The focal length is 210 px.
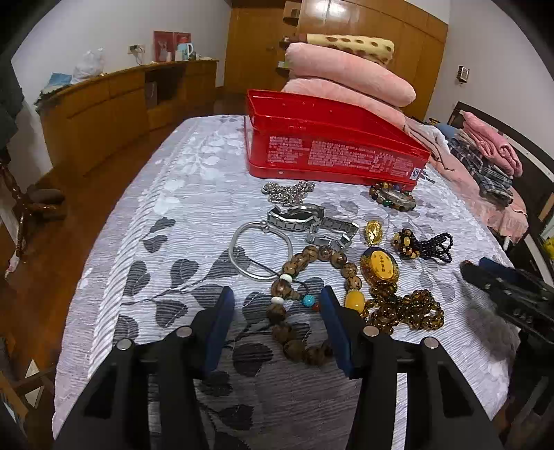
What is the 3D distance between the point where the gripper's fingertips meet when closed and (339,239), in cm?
6.3

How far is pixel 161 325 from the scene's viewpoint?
0.331ft

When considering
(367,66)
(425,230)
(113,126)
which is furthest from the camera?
(113,126)

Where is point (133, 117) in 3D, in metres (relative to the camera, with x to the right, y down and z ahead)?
(-1.103, -0.913, 1.170)

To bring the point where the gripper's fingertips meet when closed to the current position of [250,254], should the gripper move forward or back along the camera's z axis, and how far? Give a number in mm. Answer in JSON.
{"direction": "forward", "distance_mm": 19}

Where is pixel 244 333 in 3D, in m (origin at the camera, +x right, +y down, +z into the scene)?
(-0.018, 0.054, 0.109)

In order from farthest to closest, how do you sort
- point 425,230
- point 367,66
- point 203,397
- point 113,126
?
point 113,126 > point 367,66 > point 425,230 > point 203,397

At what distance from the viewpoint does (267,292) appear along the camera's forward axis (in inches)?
5.09

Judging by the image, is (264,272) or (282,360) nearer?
(282,360)

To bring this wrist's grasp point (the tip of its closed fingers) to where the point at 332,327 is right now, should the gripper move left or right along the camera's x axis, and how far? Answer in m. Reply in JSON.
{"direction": "right", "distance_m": 0.025}

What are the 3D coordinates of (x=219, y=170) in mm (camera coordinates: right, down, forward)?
(-65, -73, 224)

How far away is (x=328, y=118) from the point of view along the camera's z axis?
388 millimetres

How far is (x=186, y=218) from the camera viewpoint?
0.164 meters

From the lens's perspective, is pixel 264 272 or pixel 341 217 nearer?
pixel 264 272

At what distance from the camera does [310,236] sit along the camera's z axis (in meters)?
0.157

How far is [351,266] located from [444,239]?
0.119 meters

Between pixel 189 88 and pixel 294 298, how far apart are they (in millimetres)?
2440

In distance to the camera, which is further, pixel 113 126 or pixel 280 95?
pixel 113 126

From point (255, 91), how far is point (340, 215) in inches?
11.67

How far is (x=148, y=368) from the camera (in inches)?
2.15

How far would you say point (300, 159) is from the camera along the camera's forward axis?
212 millimetres

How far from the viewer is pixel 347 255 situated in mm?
162

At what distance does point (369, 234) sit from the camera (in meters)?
0.176

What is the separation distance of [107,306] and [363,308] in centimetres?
16.5

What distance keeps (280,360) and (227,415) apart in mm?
42

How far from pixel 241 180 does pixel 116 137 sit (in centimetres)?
156.9

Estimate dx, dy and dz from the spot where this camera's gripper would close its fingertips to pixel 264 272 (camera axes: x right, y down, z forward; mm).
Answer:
(-8, -10, 10)
